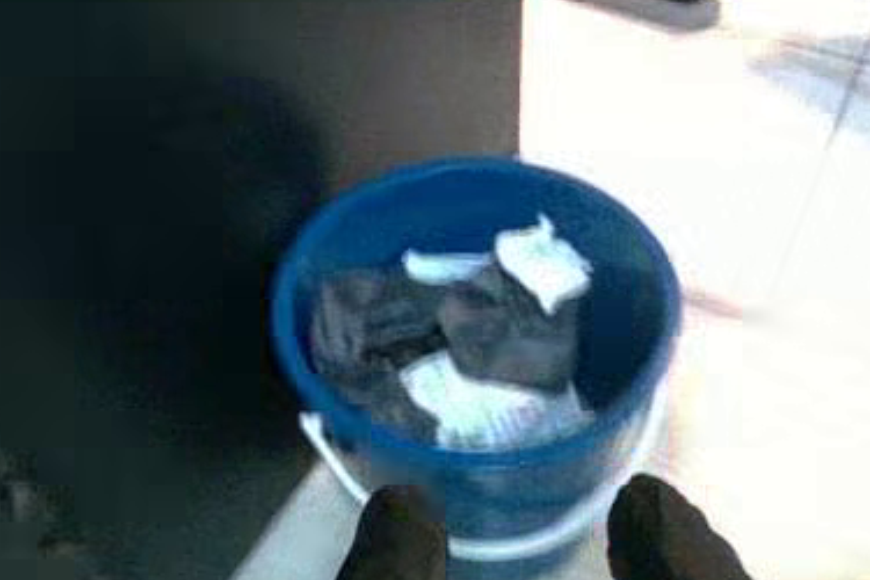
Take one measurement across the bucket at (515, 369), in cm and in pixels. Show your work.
Physical size: about 30.4 cm
Endpoints: (302, 229), (647, 456)
Size in the image = sqrt((647 - 302)^2 + (456 - 229)^2) = 413 px
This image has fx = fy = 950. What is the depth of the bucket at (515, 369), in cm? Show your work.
Distance from the camera = focal length * physical size / size in the image = 950 * 30.4 / 413 = 69.9 cm
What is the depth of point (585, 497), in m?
0.678
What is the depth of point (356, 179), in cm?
76.3
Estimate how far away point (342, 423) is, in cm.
60.8
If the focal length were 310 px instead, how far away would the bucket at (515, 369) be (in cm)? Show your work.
Distance from the camera = focal length * physical size / size in the image = 310 * 30.4 / 413 = 22.8 cm
